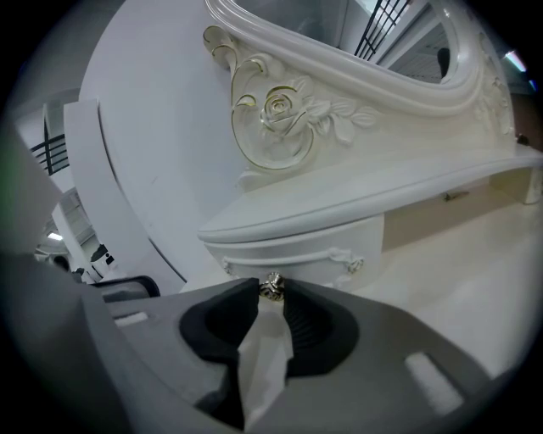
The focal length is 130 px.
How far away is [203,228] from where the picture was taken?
13.9 cm

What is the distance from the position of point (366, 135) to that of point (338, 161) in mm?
57

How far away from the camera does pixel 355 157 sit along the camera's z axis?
0.157m

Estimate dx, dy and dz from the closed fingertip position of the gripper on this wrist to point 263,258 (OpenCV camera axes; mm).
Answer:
(-1, -16, 1)

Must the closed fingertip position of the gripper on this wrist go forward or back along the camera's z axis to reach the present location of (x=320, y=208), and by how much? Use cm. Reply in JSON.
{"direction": "back", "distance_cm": 3.1}

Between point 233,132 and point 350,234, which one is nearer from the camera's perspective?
point 350,234

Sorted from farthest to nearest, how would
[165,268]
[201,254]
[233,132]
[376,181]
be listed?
[165,268] → [201,254] → [233,132] → [376,181]

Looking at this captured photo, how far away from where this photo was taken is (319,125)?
149 millimetres

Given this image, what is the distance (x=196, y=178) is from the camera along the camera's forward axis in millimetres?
297

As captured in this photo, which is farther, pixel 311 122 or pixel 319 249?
pixel 311 122

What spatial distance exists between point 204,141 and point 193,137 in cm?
3.8

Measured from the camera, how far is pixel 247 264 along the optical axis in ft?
0.365

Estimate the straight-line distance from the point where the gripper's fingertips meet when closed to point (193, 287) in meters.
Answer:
0.179

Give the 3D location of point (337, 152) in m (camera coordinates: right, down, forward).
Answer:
(0.094, -0.093, 0.162)

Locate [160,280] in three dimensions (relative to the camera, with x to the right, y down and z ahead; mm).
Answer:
(-717, 411, 616)

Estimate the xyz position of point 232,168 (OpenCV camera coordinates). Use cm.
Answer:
(-8.4, -10.3, 25.7)

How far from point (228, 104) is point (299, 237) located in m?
0.270

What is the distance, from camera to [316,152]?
170 millimetres

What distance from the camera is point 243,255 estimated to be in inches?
4.39

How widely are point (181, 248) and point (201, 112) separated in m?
0.550

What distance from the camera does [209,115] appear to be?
0.210 meters

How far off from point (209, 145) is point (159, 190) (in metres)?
0.299

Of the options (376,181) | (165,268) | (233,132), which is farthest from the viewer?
(165,268)

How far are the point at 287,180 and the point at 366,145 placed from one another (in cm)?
13.0

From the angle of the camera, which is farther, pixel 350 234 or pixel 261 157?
pixel 261 157

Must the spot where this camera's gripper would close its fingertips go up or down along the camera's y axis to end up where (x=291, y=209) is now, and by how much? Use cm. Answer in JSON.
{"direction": "up", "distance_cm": 5.8}

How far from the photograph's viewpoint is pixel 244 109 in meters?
0.158
